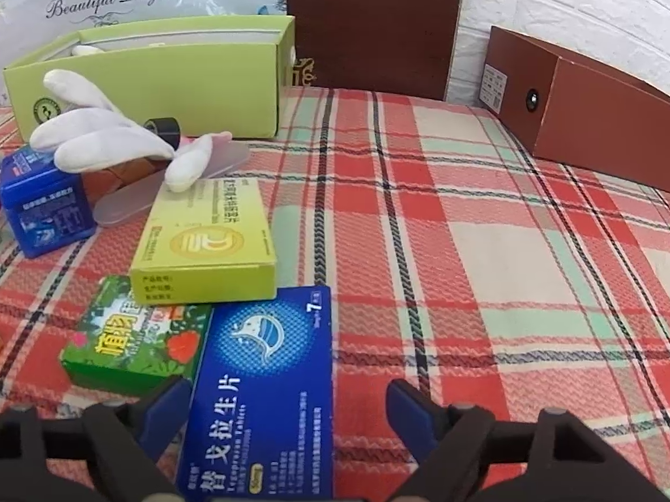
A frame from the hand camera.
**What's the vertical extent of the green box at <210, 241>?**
I'd say 39 mm.

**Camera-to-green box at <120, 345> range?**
173 mm or so.

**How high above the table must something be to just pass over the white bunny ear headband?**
It reaches 97 mm.

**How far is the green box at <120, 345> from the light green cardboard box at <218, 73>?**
It comes to 246 mm.

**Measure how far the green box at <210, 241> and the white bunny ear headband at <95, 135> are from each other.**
That's roughly 108 mm.

